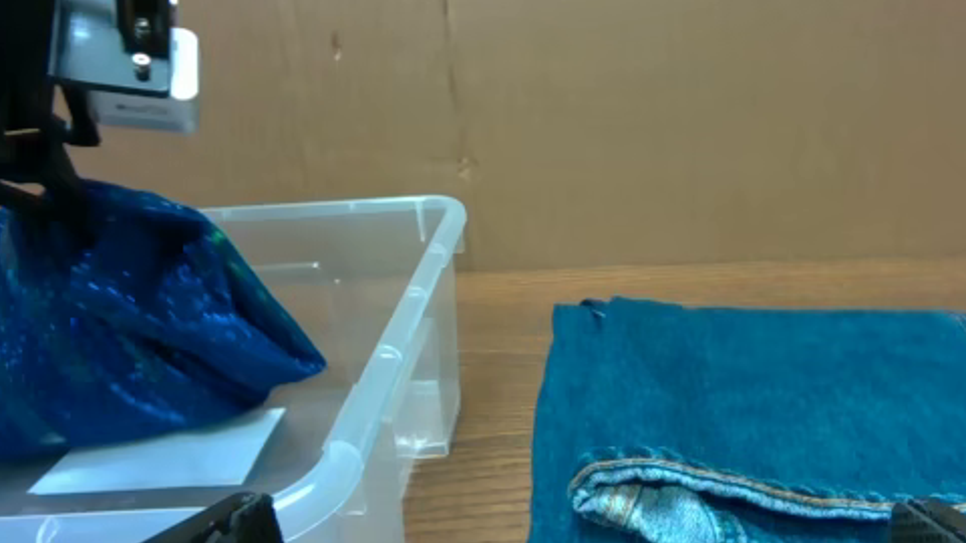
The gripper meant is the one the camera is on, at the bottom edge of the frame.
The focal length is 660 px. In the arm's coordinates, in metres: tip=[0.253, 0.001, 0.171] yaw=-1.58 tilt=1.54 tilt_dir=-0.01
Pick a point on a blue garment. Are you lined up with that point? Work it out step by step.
Blue garment: at (123, 336)
Going straight down, the gripper lands: below the picture
Gap right in the picture ≈ -0.239 m
Gap up in the picture ≈ 0.216 m
Picture right, in the arm's axes = (cos(yaw), sin(yaw)) = (cos(-1.58), sin(-1.58)) = (-0.009, -1.000)
Picture up, in the arm's axes = (-sin(yaw), cos(yaw)) = (1.000, -0.009)
Move = gap right * picture right + gap up * picture up = -0.239 * (-0.009, -1.000) + 0.216 * (1.000, -0.009) = (0.218, 0.237) m
Goal = tip + move = (0.253, 0.001) + (0.218, 0.237) = (0.471, 0.238) m
Distance to move = sqrt(0.218^2 + 0.237^2) = 0.322 m
Lined up (within 0.02 m)? 0.322 >= 0.02, so no
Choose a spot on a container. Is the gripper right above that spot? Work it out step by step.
Container: at (351, 260)
Going straight down, the gripper lands: below the picture
Gap right in the picture ≈ -0.152 m
Gap up in the picture ≈ 0.314 m
Picture right, in the arm's axes = (cos(yaw), sin(yaw)) = (cos(-1.58), sin(-1.58)) = (-0.009, -1.000)
Picture up, in the arm's axes = (-sin(yaw), cos(yaw)) = (1.000, -0.009)
Move = gap right * picture right + gap up * picture up = -0.152 * (-0.009, -1.000) + 0.314 * (1.000, -0.009) = (0.315, 0.149) m
Goal = tip + move = (0.253, 0.001) + (0.315, 0.149) = (0.568, 0.150) m
Distance to move = sqrt(0.315^2 + 0.149^2) = 0.348 m
Lined up (within 0.02 m)? 0.348 >= 0.02, so no
